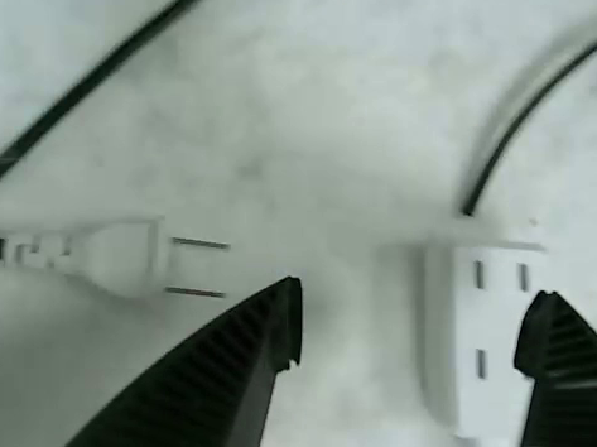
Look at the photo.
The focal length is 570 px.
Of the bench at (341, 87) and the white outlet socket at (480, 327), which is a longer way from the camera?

The bench.

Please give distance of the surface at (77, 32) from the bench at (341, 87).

Roughly 7.8 cm.

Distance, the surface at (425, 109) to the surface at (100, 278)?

Roughly 10.7 cm.

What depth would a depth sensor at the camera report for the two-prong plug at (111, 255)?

Roughly 15.7 cm.

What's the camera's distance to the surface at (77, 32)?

Roughly 16.9 cm.

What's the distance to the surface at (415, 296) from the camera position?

Roughly 16.4 cm.

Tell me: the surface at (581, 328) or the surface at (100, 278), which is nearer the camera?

The surface at (581, 328).

